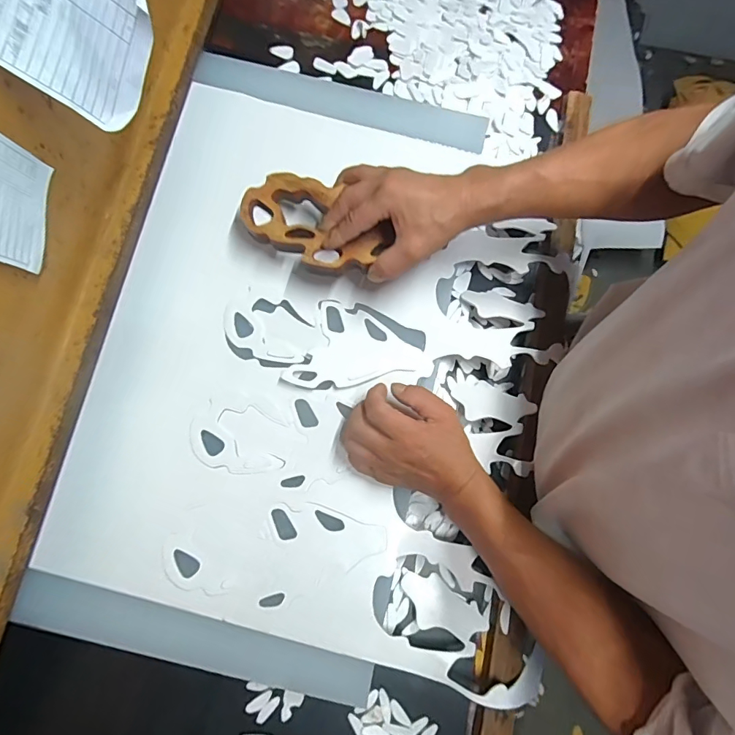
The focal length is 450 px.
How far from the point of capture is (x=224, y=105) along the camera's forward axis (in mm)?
603

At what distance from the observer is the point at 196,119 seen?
61.8 centimetres

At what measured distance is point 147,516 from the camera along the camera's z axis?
1.611 ft

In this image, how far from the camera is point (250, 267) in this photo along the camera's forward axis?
54.2cm

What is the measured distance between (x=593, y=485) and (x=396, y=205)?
11.51 inches

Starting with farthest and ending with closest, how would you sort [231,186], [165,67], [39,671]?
[231,186]
[165,67]
[39,671]

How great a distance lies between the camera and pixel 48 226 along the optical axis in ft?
1.30

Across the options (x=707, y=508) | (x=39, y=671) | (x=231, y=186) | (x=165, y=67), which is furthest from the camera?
(x=231, y=186)

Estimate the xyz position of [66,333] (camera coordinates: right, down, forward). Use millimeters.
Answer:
(-291, -33, 435)

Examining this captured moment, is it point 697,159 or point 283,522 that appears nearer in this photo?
point 697,159

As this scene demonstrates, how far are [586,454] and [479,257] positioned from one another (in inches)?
10.95

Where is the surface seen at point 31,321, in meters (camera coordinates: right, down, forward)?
(-0.296, -0.040, 0.396)

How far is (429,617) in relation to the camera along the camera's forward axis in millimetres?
476

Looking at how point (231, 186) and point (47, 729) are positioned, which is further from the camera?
point (231, 186)

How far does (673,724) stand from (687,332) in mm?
245

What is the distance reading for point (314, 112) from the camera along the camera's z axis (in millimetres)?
587

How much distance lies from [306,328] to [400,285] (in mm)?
123

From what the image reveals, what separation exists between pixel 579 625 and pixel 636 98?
1.67m

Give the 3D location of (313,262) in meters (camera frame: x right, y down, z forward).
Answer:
(-0.057, -0.111, 0.474)

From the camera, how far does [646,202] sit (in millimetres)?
392

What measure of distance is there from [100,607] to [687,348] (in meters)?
0.55

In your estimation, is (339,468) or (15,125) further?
(339,468)

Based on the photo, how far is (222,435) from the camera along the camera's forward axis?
0.49 meters
